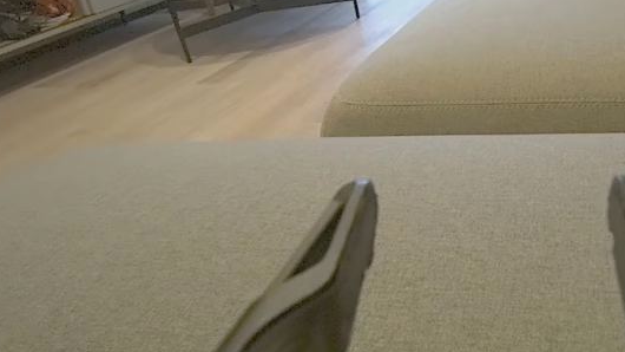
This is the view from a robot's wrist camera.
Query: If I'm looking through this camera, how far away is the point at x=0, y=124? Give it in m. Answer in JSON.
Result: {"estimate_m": 2.15}
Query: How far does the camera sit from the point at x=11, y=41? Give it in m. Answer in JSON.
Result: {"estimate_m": 2.51}
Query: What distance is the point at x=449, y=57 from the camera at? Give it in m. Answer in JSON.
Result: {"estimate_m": 0.73}
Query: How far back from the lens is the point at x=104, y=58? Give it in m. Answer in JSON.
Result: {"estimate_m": 2.67}
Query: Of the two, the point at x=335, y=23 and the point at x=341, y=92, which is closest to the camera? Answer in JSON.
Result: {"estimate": "point at x=341, y=92"}
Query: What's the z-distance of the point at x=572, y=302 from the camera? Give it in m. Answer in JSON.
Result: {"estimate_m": 0.28}
